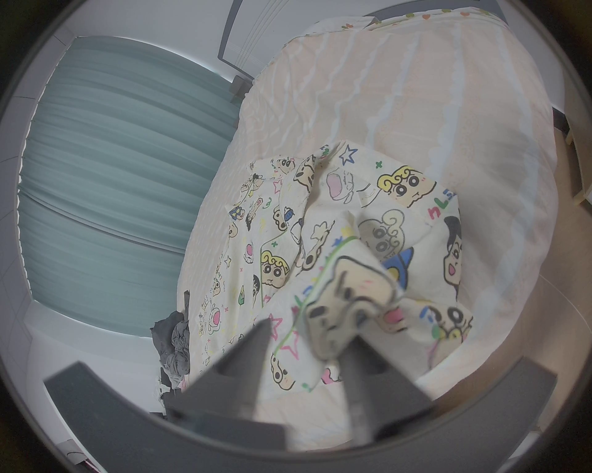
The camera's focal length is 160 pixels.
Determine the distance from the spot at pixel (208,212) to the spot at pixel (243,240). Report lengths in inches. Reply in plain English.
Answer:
The Euclidean distance from the spot at pixel (208,212) to the spot at pixel (243,240) measures 25.0 in.
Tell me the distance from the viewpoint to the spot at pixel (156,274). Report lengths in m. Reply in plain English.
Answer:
The spot at pixel (156,274) lies at roughly 1.416 m from the camera.
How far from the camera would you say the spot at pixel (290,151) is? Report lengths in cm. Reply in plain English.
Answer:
Looking through the camera, the spot at pixel (290,151) is about 27.3 cm away.
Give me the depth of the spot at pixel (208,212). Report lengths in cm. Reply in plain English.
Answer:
The spot at pixel (208,212) is at a depth of 80.0 cm.
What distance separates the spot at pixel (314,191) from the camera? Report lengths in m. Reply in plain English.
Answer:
In camera coordinates, the spot at pixel (314,191) has a depth of 0.191 m.
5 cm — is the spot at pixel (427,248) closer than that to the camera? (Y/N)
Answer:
N
